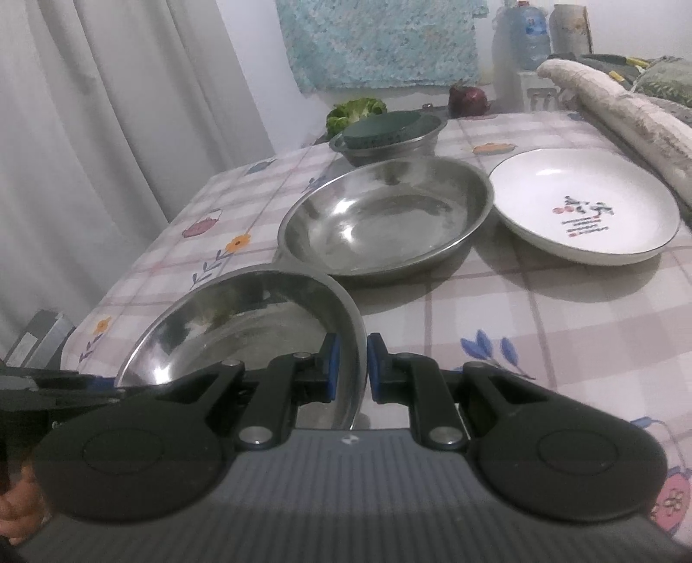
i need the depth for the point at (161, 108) About 127.8 centimetres
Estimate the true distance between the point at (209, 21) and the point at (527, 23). About 174.3 centimetres
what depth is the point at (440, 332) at About 19.7 centimetres
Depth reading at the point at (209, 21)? About 127.3 centimetres
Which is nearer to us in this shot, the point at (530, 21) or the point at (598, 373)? The point at (598, 373)
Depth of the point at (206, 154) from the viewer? About 161.1 centimetres
